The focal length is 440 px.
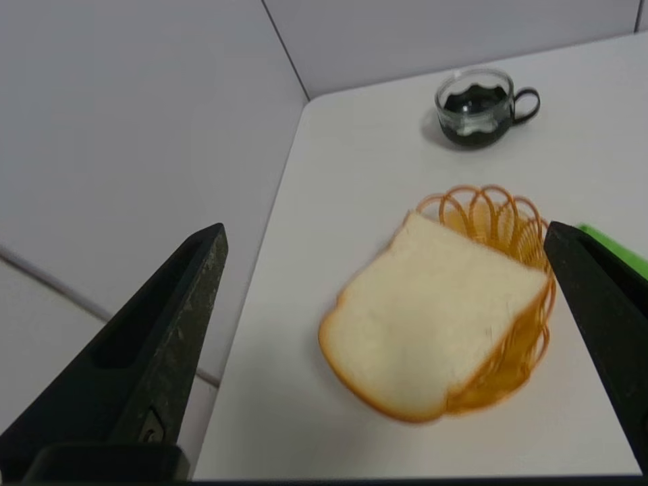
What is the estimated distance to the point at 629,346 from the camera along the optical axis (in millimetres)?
83

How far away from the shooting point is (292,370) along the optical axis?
14.59 inches

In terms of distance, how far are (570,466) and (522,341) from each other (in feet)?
0.27

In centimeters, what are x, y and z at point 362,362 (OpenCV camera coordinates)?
(2.3, 7.3, 26.3)

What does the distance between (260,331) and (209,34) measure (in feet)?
0.93

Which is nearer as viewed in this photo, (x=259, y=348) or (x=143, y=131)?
(x=143, y=131)

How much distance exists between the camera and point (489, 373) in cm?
26.3

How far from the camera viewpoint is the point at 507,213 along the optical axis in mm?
340

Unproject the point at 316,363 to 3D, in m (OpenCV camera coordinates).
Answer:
(-0.006, 0.101, 0.366)

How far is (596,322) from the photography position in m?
0.10

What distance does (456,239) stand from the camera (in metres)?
0.30

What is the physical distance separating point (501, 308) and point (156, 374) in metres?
0.23

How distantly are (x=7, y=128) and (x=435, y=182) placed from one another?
0.34 m

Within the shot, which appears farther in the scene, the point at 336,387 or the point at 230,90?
the point at 230,90

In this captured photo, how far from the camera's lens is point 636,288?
9.0cm

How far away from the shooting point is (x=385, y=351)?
0.865 ft

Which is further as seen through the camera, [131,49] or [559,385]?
[131,49]
